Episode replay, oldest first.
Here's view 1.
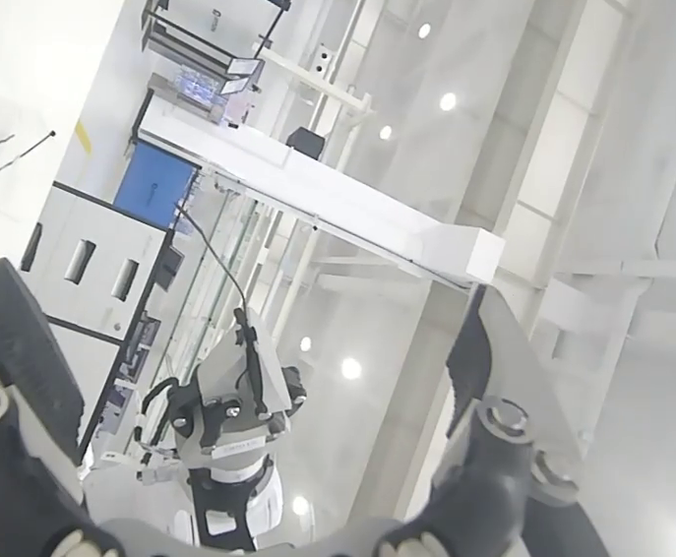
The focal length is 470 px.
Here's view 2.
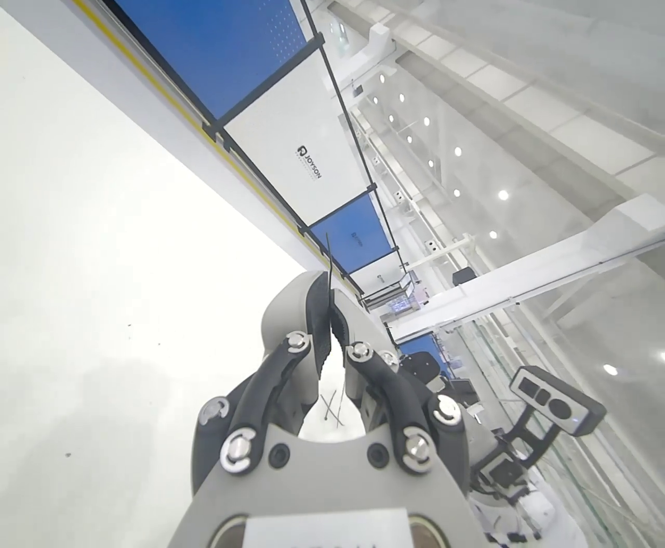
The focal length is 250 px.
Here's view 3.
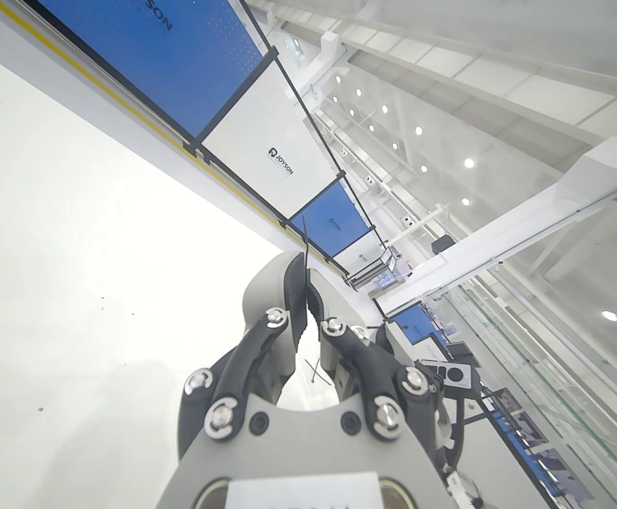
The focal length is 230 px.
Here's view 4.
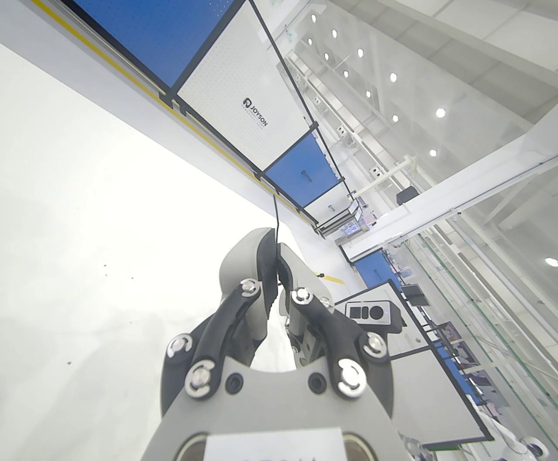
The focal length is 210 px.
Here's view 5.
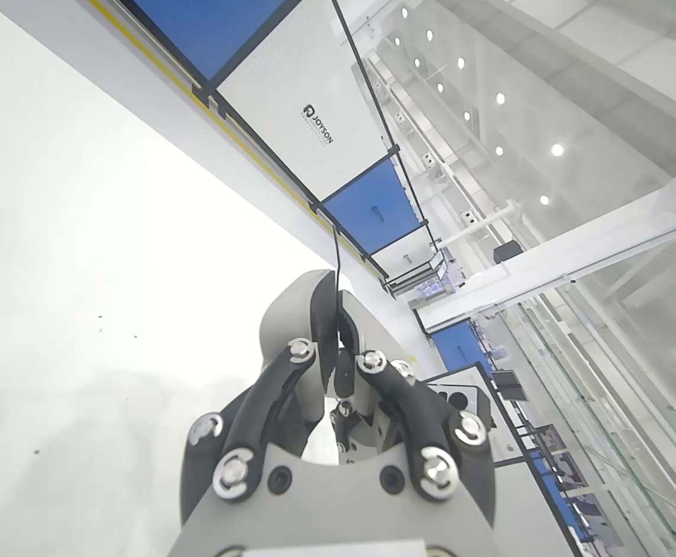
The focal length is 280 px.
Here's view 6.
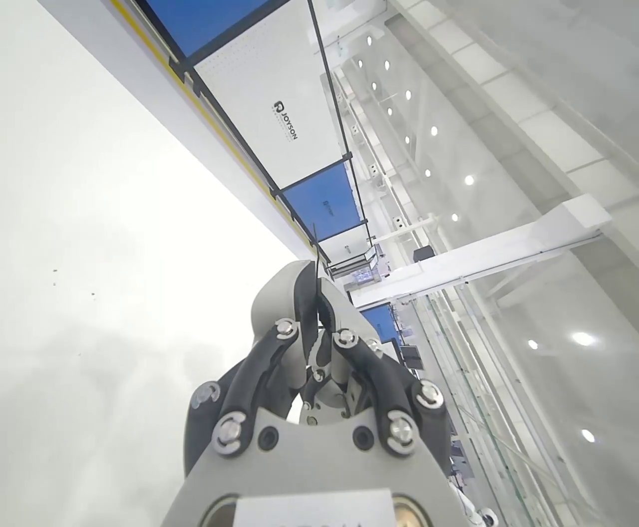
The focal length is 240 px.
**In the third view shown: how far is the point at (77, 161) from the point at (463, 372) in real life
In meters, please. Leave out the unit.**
0.55

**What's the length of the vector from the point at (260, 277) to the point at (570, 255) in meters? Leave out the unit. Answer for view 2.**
3.88

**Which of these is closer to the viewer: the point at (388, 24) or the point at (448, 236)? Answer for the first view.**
point at (448, 236)

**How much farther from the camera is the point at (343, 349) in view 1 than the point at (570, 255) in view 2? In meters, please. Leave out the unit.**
2.22

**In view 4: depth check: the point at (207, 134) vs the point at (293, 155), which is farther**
point at (293, 155)

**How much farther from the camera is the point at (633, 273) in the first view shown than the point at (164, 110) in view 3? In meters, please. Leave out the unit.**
1.83

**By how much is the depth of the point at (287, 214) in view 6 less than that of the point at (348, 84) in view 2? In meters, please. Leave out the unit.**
1.83

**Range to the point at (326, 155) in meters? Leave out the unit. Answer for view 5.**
2.34

